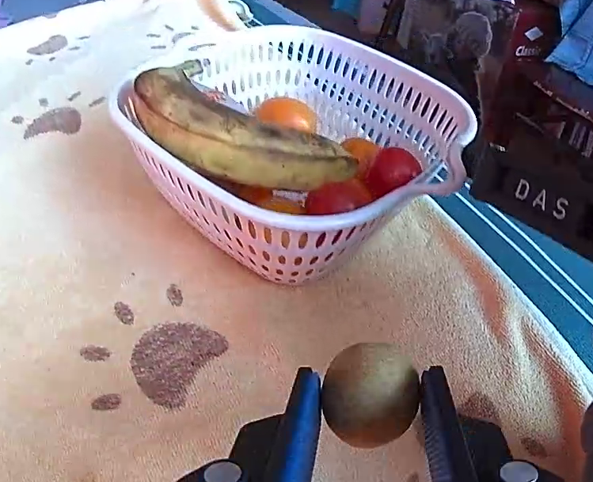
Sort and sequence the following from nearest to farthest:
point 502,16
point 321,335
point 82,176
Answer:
point 321,335
point 82,176
point 502,16

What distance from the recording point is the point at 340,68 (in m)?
0.309

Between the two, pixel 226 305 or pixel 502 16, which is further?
pixel 502 16

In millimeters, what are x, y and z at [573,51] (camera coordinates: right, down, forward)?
(933, -676, 1398)

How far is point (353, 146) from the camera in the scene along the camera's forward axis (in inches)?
10.85

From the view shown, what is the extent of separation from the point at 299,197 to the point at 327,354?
2.93 inches

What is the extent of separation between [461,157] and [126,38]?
351mm

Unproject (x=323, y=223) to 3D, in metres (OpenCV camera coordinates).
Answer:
(0.010, -0.006, 0.176)

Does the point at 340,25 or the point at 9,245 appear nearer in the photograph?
the point at 9,245

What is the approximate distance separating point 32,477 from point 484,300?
23.7 cm

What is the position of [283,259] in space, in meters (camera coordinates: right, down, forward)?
(-0.006, 0.008, 0.210)

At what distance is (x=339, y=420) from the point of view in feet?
0.389

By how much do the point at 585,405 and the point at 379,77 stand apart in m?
0.227

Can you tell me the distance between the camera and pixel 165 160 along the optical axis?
0.193 m

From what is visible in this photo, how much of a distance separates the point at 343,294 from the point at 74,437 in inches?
5.78

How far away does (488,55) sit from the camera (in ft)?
5.398

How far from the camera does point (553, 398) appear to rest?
20.5cm

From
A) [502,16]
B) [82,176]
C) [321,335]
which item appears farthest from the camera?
[502,16]

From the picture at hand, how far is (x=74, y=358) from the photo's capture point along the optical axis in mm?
204

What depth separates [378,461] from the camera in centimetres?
18.2

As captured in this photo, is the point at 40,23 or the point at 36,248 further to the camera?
the point at 40,23

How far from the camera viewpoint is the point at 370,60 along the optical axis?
29.4 cm

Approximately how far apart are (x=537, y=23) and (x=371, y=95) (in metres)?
1.674
